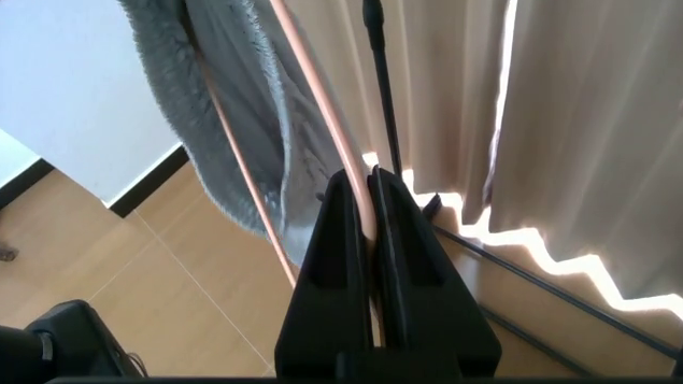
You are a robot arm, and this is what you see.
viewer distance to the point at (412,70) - 34.6 inches
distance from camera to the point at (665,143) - 25.3 inches
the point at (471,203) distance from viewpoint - 46.3 inches
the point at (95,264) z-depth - 67.6 inches
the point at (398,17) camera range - 31.2 inches
